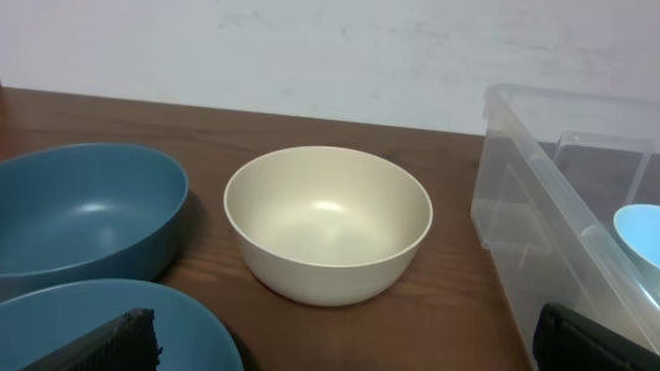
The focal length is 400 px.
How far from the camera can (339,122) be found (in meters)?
0.608

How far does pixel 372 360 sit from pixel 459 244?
0.161 metres

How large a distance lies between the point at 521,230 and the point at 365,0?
37.9 cm

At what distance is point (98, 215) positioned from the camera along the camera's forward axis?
35.8cm

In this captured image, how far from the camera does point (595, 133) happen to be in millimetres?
389

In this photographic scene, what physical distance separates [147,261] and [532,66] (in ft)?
1.766

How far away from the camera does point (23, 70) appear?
0.610m

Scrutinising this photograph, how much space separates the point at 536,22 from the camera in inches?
20.30

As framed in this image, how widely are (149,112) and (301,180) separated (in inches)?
12.91

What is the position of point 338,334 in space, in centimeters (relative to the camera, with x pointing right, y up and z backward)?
(0.6, -10.6, -28.1)

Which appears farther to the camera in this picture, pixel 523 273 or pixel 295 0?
pixel 295 0

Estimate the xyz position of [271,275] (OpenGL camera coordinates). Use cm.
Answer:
(-4.0, -6.2, -27.4)

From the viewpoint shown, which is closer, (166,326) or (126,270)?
(166,326)

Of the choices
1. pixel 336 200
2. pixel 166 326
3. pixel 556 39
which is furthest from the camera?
pixel 556 39

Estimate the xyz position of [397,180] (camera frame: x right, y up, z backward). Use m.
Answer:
(0.060, 0.005, -0.352)

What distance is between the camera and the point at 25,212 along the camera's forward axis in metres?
0.331

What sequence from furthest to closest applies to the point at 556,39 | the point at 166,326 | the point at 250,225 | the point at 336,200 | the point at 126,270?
the point at 556,39 → the point at 336,200 → the point at 250,225 → the point at 126,270 → the point at 166,326

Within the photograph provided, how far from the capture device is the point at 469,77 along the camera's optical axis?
56.1 cm

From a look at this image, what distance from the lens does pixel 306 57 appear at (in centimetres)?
56.7

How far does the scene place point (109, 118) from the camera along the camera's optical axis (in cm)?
55.5

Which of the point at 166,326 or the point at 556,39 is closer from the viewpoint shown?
the point at 166,326

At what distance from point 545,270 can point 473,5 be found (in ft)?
1.329

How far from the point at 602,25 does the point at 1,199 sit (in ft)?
2.252
